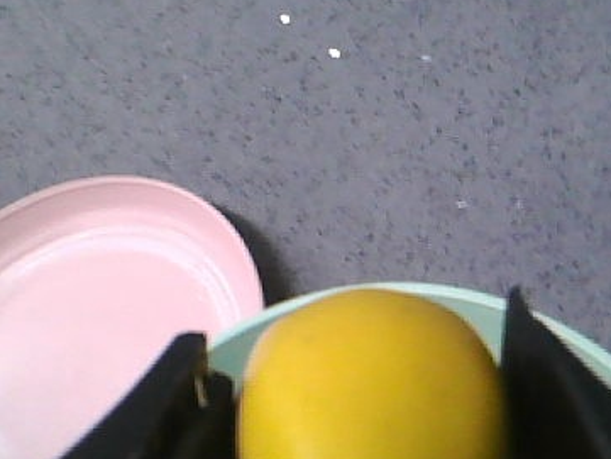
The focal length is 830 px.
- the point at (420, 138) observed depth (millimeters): 407
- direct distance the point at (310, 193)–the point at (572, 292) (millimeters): 133
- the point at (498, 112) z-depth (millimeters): 401
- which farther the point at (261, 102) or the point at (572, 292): point at (261, 102)
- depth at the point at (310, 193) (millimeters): 408
